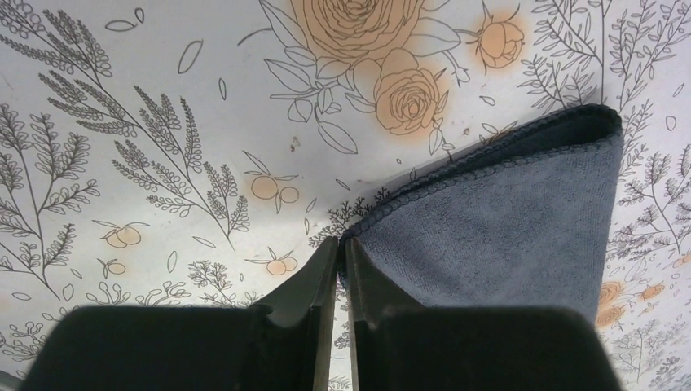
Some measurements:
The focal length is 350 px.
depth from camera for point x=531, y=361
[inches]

1.2 in

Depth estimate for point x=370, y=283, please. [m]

0.093 m

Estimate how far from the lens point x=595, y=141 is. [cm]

15.8 cm

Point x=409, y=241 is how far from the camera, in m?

0.167 m

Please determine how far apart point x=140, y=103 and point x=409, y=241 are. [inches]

4.8 in

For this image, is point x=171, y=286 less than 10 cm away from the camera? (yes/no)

no

